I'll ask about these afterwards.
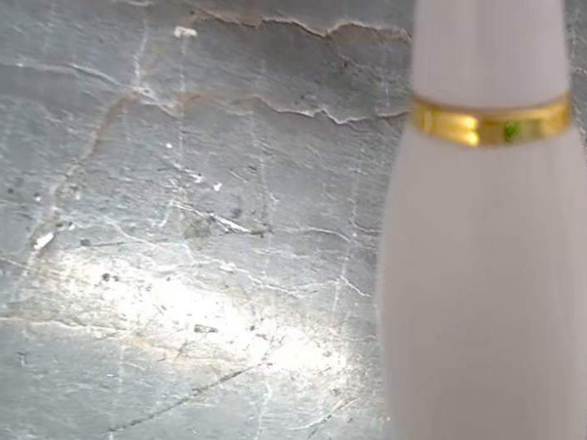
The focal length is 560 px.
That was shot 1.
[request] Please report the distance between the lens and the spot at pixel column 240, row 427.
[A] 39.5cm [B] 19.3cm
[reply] B
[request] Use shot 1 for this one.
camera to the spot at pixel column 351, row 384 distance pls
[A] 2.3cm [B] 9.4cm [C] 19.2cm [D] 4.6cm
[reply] C
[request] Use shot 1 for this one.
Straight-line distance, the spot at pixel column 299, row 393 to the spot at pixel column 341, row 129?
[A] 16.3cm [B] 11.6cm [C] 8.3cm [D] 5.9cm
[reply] C
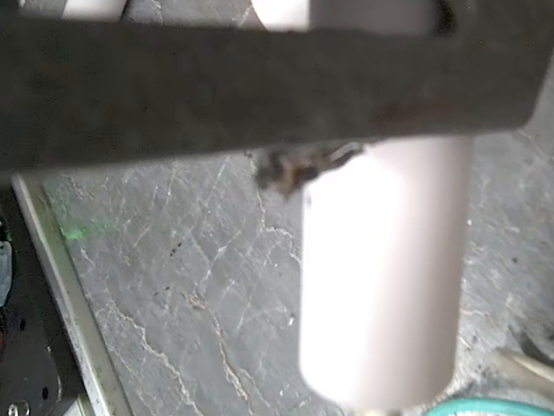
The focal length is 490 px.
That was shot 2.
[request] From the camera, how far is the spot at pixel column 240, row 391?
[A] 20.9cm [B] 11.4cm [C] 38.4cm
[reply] A
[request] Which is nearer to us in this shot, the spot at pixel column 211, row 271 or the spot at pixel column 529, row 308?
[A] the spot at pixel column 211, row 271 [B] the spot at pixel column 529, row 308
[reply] B
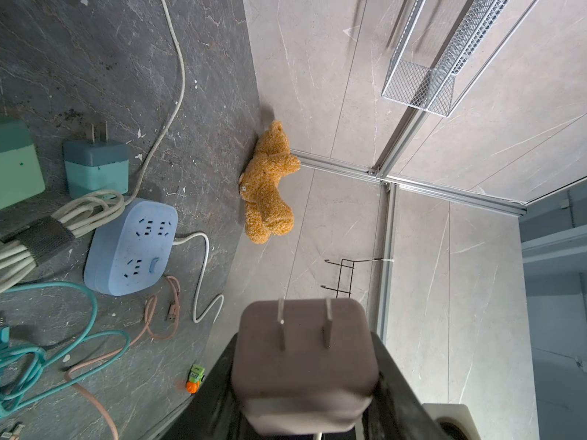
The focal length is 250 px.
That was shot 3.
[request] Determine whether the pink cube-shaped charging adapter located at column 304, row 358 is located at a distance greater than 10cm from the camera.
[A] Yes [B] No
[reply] B
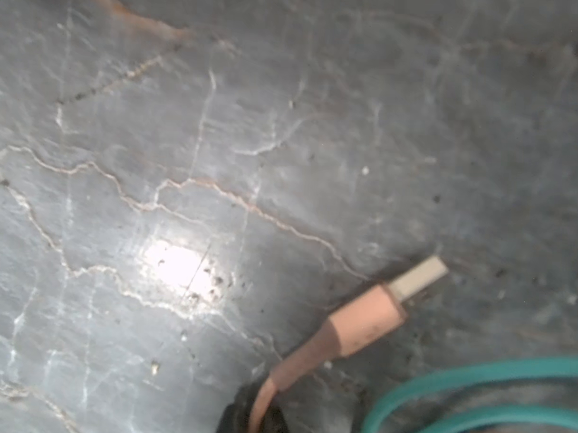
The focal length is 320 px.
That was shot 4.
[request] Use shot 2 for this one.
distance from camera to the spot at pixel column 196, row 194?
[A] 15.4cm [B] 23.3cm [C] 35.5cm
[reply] B
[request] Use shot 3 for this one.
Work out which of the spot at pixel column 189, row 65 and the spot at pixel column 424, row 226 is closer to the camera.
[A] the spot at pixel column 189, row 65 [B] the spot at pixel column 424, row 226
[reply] A
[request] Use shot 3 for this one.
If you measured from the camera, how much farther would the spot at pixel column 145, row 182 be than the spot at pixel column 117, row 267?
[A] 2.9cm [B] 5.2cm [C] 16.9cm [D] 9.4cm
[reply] B
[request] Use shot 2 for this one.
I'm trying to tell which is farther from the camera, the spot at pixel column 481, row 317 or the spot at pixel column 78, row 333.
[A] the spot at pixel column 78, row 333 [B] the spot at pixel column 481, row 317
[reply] A
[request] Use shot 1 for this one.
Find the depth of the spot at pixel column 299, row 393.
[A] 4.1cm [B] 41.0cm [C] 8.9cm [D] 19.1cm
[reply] D
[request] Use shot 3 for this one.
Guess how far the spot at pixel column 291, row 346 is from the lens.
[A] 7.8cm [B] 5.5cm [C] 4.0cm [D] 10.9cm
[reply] A
